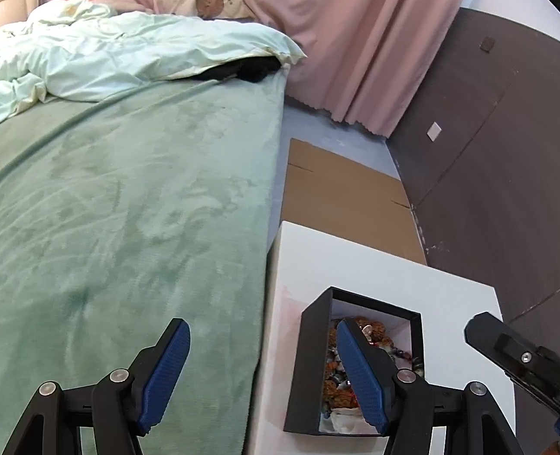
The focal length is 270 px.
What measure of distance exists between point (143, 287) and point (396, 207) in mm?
1253

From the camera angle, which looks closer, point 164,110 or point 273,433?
point 273,433

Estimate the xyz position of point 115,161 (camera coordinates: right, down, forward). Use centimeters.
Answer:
(-21.5, -9.3, 29.9)

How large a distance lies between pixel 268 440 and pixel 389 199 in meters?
1.265

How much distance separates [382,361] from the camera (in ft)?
0.262

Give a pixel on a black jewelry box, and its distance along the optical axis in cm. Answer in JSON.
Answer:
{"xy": [309, 363], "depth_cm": 18.6}

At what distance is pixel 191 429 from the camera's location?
153mm

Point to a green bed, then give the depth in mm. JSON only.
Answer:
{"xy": [108, 220], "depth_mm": 242}

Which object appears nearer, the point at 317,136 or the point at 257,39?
the point at 257,39

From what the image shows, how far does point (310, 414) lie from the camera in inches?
5.81

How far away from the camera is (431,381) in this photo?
0.239 metres

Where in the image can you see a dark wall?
(498, 159)

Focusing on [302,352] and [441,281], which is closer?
[302,352]

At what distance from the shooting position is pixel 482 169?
2.715 ft

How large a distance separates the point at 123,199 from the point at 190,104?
265 millimetres

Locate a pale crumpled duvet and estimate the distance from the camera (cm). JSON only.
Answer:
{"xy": [86, 60], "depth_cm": 36.2}

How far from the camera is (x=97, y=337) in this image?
17.2 cm

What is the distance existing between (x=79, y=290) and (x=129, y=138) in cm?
24.2

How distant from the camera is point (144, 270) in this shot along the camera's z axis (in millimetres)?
224

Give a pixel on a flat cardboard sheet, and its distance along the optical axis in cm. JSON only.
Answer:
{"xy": [342, 198], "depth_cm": 113.2}

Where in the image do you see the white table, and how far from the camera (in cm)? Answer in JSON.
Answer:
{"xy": [446, 298], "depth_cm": 33.0}

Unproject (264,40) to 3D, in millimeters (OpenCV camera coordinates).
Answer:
(-32, -510, 592)

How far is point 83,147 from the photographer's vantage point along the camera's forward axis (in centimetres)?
29.7
